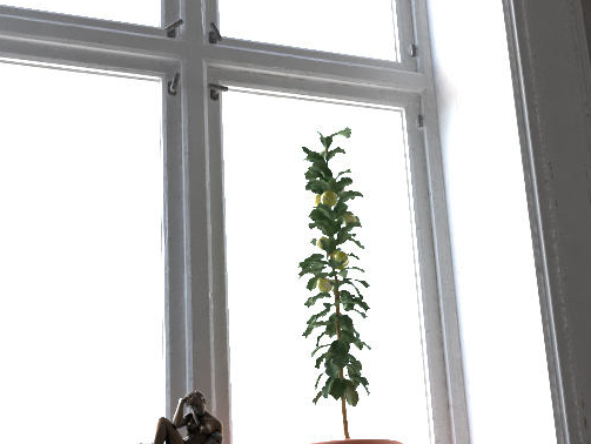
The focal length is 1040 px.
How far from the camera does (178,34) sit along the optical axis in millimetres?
2647

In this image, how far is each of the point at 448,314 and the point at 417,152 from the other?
0.46m

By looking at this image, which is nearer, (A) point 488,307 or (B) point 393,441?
(B) point 393,441

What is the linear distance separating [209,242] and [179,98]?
15.1 inches

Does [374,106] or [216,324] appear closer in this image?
[216,324]

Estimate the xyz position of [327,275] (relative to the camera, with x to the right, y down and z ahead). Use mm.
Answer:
(74, 124, 2406)

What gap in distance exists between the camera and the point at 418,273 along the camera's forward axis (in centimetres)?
267

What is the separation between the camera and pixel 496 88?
2.53 m

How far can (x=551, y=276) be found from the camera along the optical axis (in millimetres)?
2286

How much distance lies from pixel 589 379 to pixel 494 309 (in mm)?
314

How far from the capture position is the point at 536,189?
2.36m

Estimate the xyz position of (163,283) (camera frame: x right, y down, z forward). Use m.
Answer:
(-0.30, 0.14, 2.42)

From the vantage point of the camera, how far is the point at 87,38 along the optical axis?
253cm

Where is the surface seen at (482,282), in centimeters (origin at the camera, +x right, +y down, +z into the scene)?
(46, 15, 252)

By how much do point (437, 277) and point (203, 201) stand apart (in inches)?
25.2

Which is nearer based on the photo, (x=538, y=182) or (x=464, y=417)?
(x=538, y=182)

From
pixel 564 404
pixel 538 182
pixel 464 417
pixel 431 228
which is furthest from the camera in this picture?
pixel 431 228

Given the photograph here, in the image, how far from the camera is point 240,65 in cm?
266

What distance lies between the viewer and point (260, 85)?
2.68m

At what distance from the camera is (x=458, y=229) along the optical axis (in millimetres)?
2649

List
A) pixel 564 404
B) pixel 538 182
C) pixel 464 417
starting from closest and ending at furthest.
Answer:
1. pixel 564 404
2. pixel 538 182
3. pixel 464 417

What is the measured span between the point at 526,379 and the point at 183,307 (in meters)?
0.80

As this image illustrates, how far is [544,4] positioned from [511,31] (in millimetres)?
119
